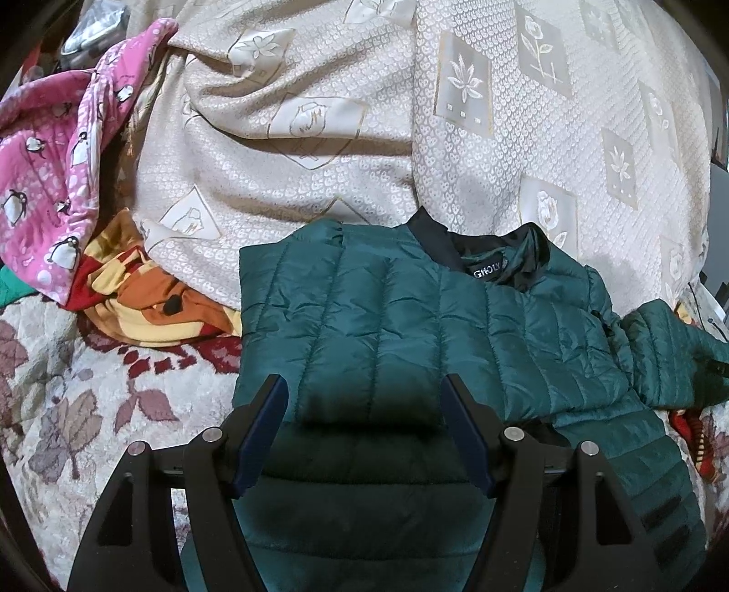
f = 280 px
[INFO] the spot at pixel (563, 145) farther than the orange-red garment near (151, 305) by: 1.8 inches
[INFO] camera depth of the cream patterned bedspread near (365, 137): 11.8 inches
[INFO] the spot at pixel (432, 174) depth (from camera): 10.9 inches
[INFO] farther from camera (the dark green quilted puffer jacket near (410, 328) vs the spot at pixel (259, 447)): the dark green quilted puffer jacket near (410, 328)
